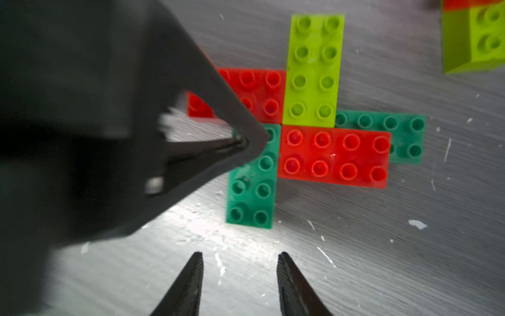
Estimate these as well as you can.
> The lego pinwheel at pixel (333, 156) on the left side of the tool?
no
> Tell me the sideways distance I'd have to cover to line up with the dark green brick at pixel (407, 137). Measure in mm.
About 103 mm right, I think.
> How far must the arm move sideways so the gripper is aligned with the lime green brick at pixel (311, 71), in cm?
Approximately 3.9 cm right.
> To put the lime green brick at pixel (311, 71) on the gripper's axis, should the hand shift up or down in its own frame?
Shift up.
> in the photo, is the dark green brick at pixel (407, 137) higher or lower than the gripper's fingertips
In the photo, the dark green brick at pixel (407, 137) appears higher than the gripper's fingertips.
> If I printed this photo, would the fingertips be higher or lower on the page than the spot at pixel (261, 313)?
The fingertips are higher in the photo.
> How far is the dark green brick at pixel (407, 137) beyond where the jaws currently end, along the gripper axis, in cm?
About 4.4 cm along the axis.
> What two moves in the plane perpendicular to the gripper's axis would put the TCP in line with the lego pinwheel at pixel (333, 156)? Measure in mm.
Go 52 mm right and 43 mm up.
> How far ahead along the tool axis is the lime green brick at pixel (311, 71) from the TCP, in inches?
About 2.1 in.
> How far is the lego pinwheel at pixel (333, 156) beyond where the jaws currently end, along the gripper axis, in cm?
3.1 cm ahead.
